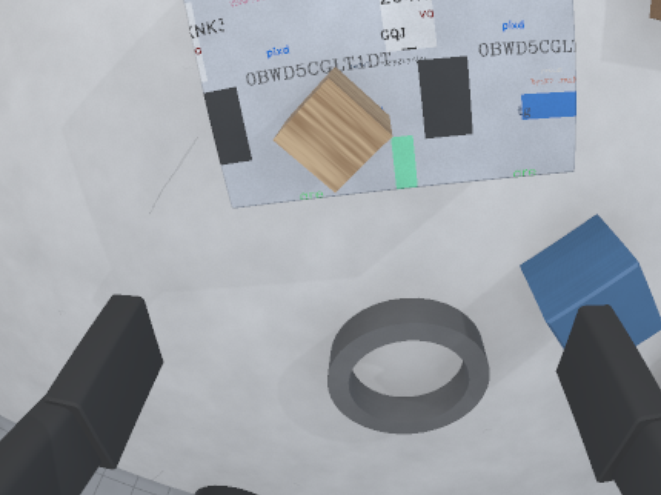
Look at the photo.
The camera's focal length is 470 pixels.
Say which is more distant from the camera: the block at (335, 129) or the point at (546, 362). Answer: The point at (546, 362), it's more distant.
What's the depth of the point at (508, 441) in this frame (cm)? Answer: 34.3 cm or so.
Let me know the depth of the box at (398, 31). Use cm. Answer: Approximately 14.9 cm.
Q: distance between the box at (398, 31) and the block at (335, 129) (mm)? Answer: It comes to 45 mm.
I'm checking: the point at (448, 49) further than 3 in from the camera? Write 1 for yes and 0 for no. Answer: 1
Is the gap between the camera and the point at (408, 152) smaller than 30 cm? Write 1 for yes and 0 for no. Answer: 1
